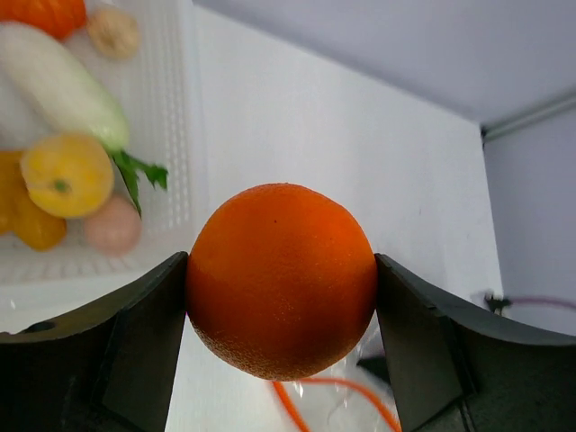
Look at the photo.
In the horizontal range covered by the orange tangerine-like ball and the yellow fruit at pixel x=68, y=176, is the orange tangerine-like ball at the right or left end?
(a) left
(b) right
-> b
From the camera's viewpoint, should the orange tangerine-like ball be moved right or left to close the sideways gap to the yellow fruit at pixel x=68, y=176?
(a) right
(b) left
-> b
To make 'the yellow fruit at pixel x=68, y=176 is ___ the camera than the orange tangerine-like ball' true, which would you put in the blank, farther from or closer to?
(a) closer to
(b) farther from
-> b
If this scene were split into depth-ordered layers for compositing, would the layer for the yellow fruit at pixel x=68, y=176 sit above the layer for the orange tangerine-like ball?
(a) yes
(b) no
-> b
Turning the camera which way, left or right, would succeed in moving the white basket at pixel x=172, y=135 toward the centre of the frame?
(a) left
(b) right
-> a
